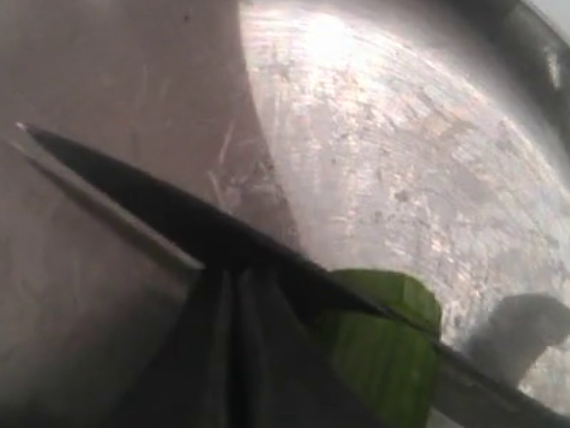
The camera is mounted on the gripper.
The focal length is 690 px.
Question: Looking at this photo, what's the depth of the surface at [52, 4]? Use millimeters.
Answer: 133 millimeters

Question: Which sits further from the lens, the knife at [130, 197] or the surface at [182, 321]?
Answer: The knife at [130, 197]

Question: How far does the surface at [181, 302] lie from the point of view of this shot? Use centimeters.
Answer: 13.6 centimeters

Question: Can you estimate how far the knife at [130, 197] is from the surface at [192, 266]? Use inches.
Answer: 0.7 inches

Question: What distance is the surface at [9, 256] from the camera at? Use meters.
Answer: 0.120 meters

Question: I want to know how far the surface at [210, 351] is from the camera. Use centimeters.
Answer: 8.9 centimeters

